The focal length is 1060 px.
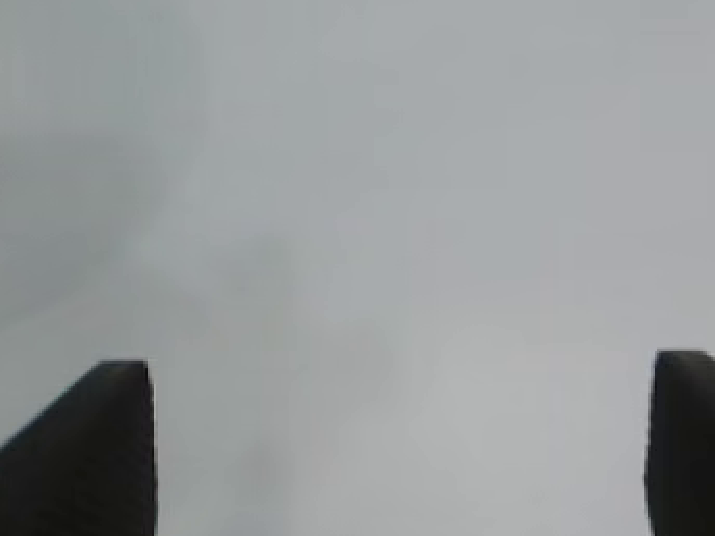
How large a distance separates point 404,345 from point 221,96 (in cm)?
14.2

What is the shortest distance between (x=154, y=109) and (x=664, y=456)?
348mm

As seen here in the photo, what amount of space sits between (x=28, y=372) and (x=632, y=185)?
0.224 meters

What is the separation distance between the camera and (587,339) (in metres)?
0.358

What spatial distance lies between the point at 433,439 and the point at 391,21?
0.200 meters

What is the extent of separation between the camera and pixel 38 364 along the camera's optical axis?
0.365 metres

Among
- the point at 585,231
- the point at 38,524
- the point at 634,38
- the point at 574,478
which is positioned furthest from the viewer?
the point at 634,38

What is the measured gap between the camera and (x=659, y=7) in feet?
1.490

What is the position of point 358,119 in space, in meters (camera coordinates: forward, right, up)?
(0.424, 0.000, 0.060)

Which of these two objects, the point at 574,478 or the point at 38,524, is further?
the point at 574,478

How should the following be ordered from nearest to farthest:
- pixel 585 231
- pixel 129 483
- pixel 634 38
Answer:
pixel 129 483 < pixel 585 231 < pixel 634 38

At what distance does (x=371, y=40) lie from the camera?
45.2 cm

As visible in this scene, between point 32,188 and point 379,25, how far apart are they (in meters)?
0.160

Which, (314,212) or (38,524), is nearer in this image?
(38,524)

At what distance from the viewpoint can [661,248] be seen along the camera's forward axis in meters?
0.378

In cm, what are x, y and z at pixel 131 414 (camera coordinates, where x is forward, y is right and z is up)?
(11.3, -2.3, -1.5)

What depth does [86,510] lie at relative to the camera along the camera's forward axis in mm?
101

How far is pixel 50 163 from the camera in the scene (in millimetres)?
419

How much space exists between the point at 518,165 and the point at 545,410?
10.4 centimetres

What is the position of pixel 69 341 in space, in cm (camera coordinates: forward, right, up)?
(37.0, -9.8, -2.5)

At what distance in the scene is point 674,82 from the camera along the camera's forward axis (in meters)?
0.426

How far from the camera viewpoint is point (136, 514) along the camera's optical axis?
0.382 ft

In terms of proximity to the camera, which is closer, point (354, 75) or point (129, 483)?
point (129, 483)
